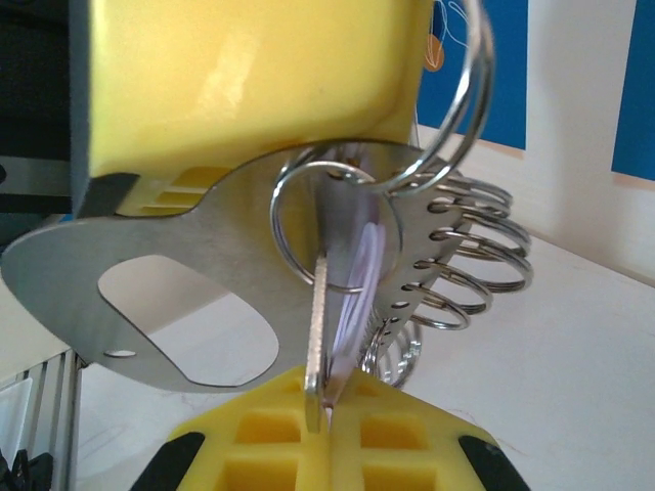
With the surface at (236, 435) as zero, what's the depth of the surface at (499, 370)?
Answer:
38.5 cm
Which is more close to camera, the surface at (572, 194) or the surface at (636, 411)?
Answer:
the surface at (636, 411)
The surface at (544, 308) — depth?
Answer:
50.5 cm
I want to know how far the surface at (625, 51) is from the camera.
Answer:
41.9 cm
